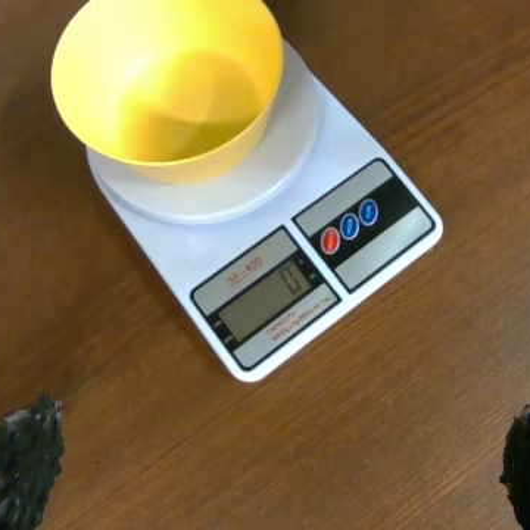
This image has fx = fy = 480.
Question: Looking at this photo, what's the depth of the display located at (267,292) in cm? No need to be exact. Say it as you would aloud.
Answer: Twenty-seven centimetres

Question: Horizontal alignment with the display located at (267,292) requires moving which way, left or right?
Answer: Left

